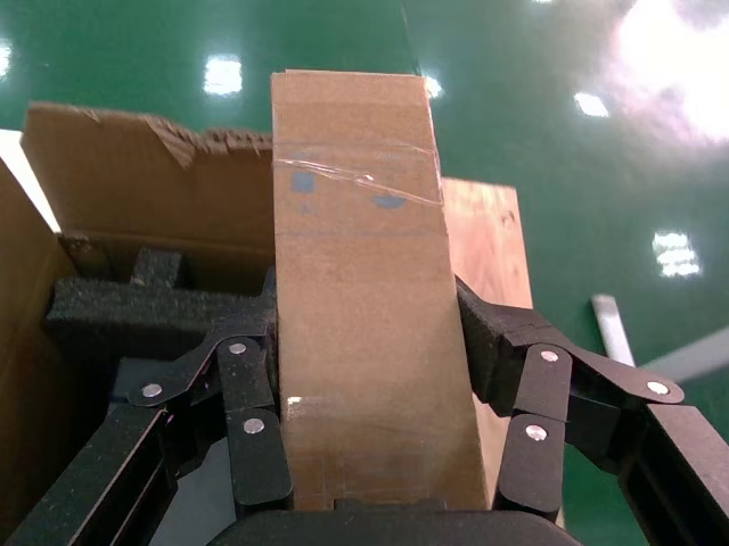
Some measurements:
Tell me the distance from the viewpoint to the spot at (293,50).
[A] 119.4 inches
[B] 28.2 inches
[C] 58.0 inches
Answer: [C] 58.0 inches
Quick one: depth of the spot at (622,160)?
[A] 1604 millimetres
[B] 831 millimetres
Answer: [A] 1604 millimetres
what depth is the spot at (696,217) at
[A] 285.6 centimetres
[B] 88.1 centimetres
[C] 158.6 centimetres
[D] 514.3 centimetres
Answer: [C] 158.6 centimetres
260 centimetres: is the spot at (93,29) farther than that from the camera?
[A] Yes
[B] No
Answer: [B] No
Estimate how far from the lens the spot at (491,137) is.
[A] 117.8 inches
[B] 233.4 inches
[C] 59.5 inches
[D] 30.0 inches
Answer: [C] 59.5 inches
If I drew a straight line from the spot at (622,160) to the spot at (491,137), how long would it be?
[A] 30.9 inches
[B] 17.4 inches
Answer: [B] 17.4 inches
